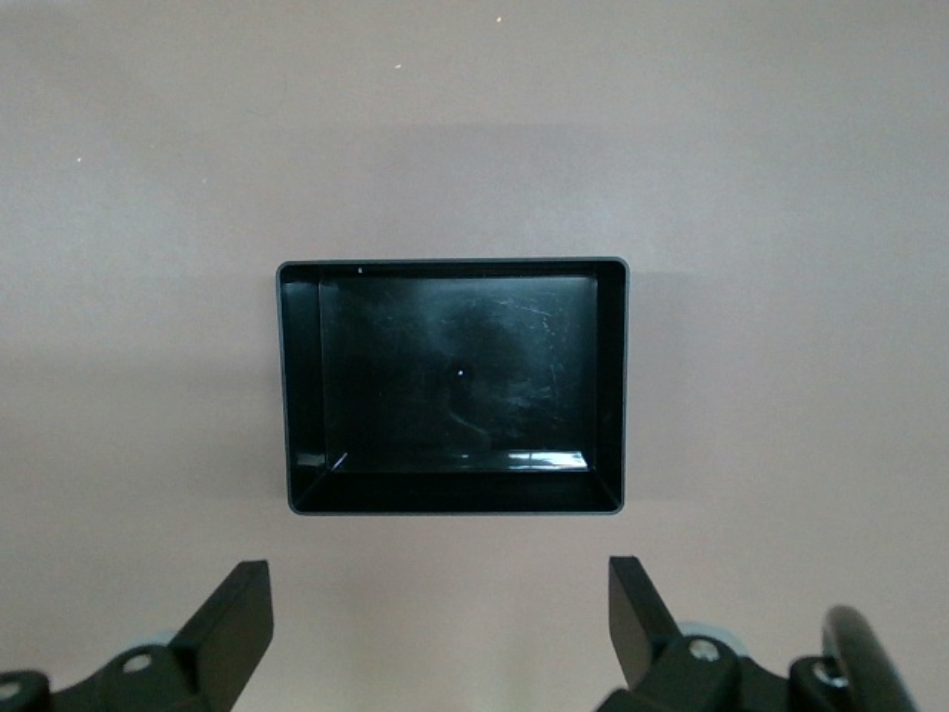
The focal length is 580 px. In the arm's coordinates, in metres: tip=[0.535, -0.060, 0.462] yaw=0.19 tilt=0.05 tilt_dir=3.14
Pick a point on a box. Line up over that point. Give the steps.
Box: pixel (452, 496)
Spot straight below the gripper: (486, 367)
Error right in the picture ≈ -0.034 m
Error up in the picture ≈ -0.123 m
Picture right, in the arm's axes = (cos(yaw), sin(yaw)) = (cos(0.19), sin(0.19)) = (0.982, 0.189)
Picture up, in the arm's axes = (-sin(yaw), cos(yaw)) = (-0.189, 0.982)
Move = error right * picture right + error up * picture up = -0.034 * (0.982, 0.189) + (-0.123) * (-0.189, 0.982) = (-0.010, -0.127) m
New position = tip + move = (0.535, -0.060) + (-0.010, -0.127) = (0.525, -0.187) m
Length of the move = sqrt((-0.010)^2 + (-0.127)^2) = 0.127 m
Lined up to begin with (within 0.02 m)? 0.127 >= 0.02, so no
